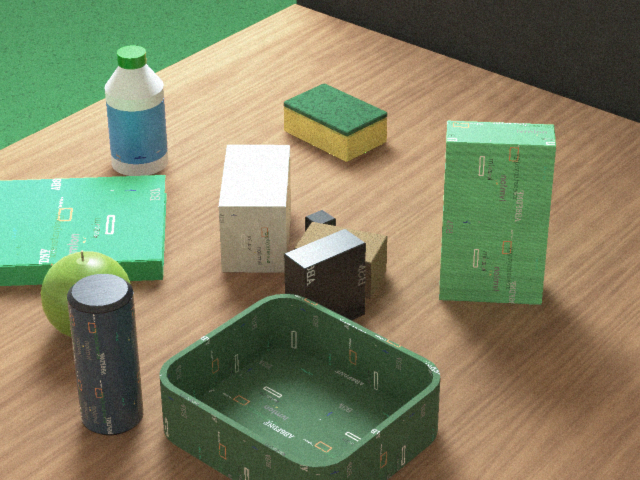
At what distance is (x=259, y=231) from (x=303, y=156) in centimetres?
23.5

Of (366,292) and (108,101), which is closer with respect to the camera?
(366,292)

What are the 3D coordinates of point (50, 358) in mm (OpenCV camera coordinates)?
(-243, 107, 1374)

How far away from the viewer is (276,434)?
1280 mm

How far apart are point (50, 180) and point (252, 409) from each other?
1.362 feet

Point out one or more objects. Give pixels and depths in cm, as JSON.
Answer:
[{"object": "can", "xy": [106, 353], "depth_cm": 123.3}, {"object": "box", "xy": [496, 211], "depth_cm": 138.8}]

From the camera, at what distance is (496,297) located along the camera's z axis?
143.9 cm

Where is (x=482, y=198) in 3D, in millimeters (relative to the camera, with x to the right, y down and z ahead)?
(147, -38, 1382)

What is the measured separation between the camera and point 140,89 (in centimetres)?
159.4

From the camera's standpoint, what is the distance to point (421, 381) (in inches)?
50.57

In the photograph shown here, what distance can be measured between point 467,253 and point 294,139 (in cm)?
35.9

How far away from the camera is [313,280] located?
53.63 inches

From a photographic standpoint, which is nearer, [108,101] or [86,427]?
[86,427]

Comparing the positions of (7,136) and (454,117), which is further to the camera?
(7,136)

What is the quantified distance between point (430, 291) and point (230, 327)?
0.232m

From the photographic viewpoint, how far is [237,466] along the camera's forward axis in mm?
1224

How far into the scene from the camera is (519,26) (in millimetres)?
1811

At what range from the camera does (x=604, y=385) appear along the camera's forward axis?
4.391ft
